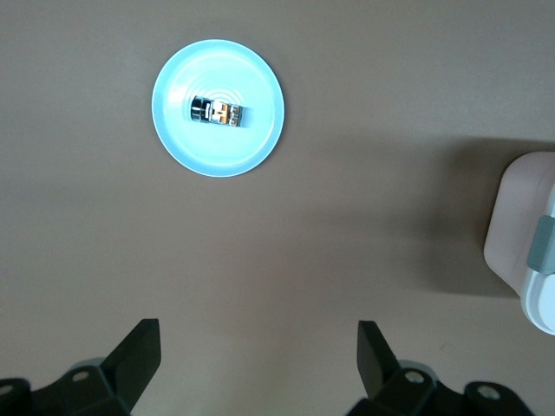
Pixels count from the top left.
Find the distance between pixel [164, 402] and pixel [432, 367].
1) 93.7 cm
2) 49.8 cm
3) 26.5 cm
4) 176.3 cm
=> 2
Which of pixel [478, 174] or pixel [432, 367] is the shorter distance from the camera?
1) pixel [478, 174]
2) pixel [432, 367]
=> 1
Checking: how far is pixel [47, 74] from my camera right now?
1) 47.3 cm
2) 169.5 cm
3) 89.5 cm
=> 1
I'm trying to tell which is farther from the camera, pixel [84, 64] or pixel [164, 402].
1) pixel [84, 64]
2) pixel [164, 402]
=> 2
Depth reading at pixel [257, 268]?
1) 120.0 cm
2) 55.1 cm
=> 2
depth from camera for pixel [515, 325]
1) 32.3 cm
2) 57.7 cm
3) 103.1 cm
=> 2
Estimate how far pixel [84, 64] lies from pixel [47, 74] in the physical scene.
1) 5.6 cm
2) 15.8 cm
3) 9.4 cm
4) 3.4 cm
=> 1
